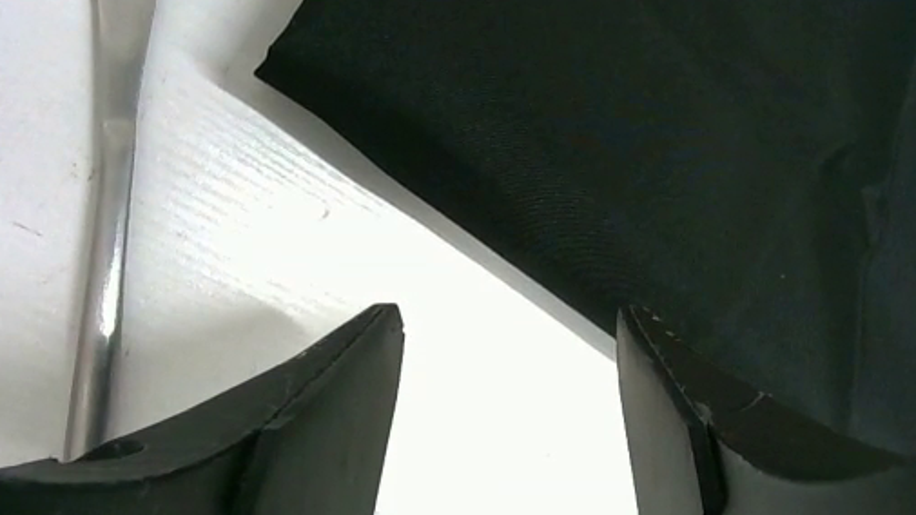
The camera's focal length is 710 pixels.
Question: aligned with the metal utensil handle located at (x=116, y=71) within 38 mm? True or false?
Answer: False

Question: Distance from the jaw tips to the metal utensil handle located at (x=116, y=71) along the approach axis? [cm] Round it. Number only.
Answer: 4

